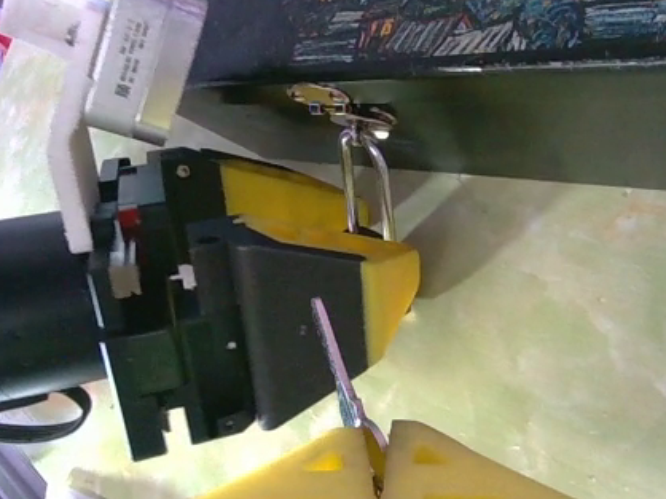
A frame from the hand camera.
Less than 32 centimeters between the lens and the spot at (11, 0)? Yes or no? yes
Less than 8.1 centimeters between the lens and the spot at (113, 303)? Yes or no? no
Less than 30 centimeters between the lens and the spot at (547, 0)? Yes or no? yes
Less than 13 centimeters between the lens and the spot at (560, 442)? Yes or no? no
